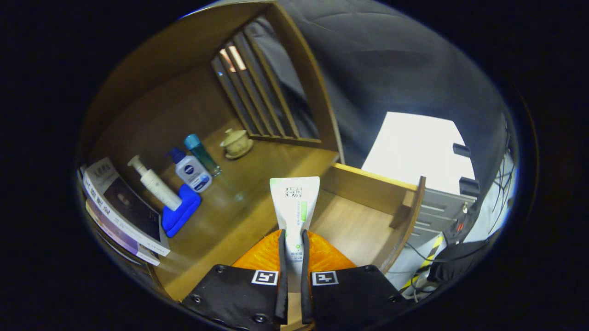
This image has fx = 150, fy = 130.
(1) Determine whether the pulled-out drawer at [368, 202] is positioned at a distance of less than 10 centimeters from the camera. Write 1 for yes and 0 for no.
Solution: 0
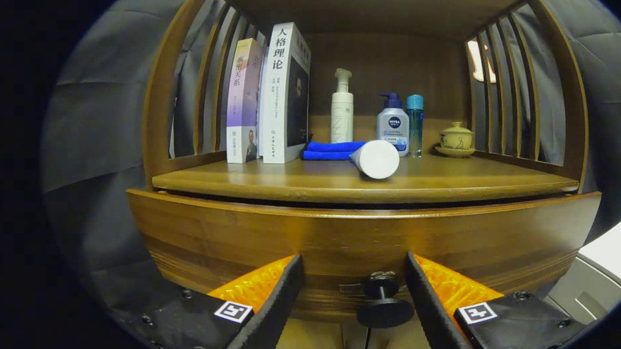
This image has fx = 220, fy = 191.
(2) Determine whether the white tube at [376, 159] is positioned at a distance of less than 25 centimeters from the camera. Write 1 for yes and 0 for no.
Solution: 1
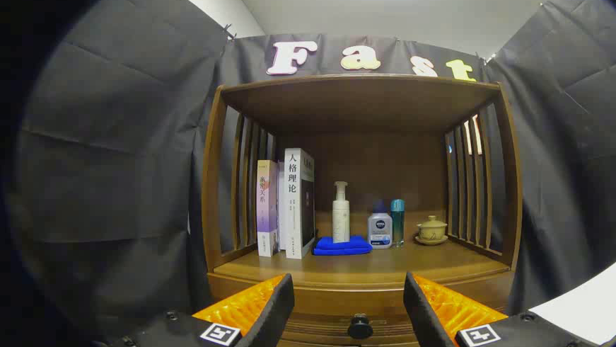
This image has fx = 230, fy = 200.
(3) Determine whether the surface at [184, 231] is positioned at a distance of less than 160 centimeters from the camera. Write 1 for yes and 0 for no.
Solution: 1
